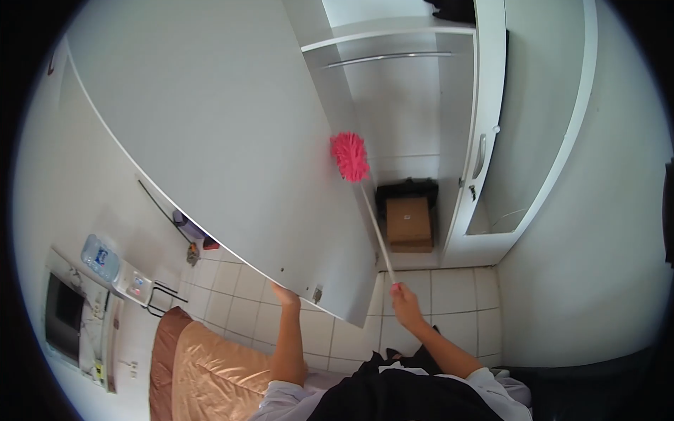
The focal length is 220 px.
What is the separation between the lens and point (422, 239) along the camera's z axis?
1.179 m

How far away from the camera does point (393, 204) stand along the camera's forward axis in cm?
127.9

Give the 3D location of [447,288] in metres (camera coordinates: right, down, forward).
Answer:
(0.696, 0.497, 1.182)

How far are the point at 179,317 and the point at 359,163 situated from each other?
1413 mm

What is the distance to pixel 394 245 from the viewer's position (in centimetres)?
126.4

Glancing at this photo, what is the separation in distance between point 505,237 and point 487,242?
10.2 centimetres

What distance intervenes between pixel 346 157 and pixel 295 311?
1.253 feet

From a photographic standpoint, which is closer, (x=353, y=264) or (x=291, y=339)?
(x=291, y=339)

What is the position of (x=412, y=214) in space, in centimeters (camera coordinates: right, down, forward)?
(44.2, 2.3, 122.3)

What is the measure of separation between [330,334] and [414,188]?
1.059m

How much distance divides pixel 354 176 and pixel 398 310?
1.050 feet

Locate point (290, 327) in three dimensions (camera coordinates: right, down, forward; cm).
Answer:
(-10.2, 25.1, 41.1)

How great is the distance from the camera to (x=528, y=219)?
2.153 feet

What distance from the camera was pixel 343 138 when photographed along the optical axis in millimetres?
535

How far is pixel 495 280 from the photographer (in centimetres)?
108.9

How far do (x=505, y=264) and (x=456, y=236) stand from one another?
1.616ft

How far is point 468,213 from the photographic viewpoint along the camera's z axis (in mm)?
725

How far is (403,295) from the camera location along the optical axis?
0.409 m

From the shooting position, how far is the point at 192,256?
80.83 inches
